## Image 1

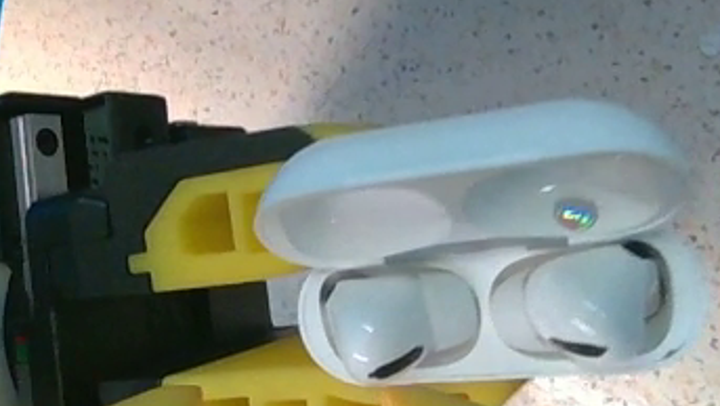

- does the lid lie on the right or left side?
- right
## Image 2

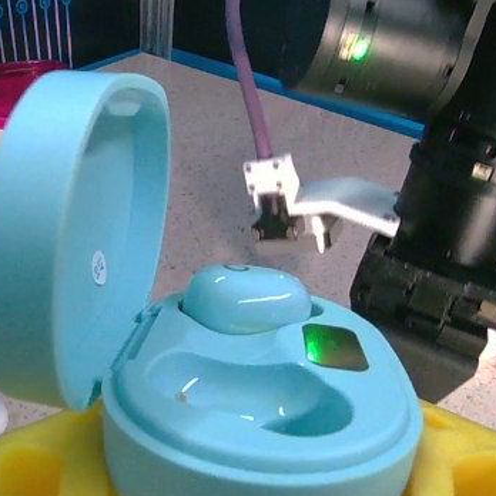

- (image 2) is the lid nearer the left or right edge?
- left
